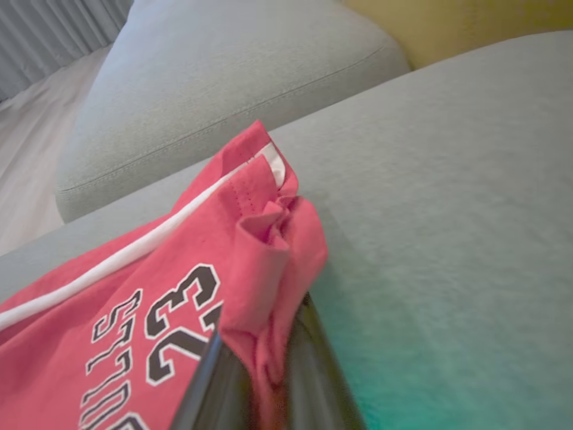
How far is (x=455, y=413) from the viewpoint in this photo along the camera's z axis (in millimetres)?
93

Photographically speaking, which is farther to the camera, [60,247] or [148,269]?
[60,247]

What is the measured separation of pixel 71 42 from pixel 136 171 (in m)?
3.411

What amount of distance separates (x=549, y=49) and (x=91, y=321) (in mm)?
363

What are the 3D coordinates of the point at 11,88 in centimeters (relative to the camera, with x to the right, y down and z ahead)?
(-275.1, -127.9, 276.7)

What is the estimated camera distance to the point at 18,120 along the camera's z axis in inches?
81.42

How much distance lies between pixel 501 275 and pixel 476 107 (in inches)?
5.15

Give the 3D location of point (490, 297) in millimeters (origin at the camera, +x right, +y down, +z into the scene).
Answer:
(79, 32, 116)

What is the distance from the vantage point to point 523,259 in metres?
0.123

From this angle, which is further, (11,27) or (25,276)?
(11,27)

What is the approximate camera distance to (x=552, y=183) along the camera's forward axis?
0.146m

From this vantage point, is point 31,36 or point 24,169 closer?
point 24,169

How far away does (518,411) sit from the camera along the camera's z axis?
0.090 meters

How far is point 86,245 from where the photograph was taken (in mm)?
213

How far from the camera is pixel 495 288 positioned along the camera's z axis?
4.64 inches

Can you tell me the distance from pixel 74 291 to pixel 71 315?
0.011m

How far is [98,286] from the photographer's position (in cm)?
13.2

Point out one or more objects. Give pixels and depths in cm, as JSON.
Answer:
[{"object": "red cloth", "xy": [122, 298], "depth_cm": 12.0}]
